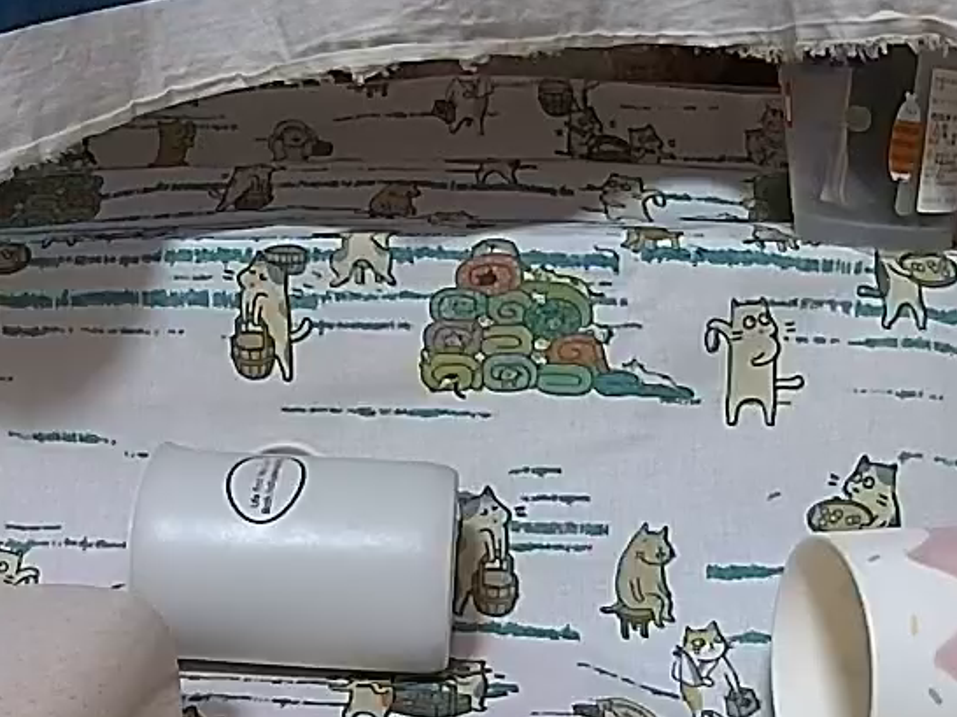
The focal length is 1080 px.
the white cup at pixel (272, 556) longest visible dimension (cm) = 10.9
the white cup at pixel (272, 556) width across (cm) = 7.7
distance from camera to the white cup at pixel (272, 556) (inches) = 14.0
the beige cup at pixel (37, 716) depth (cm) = 23.6
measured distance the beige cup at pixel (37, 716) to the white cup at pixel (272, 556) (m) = 0.131
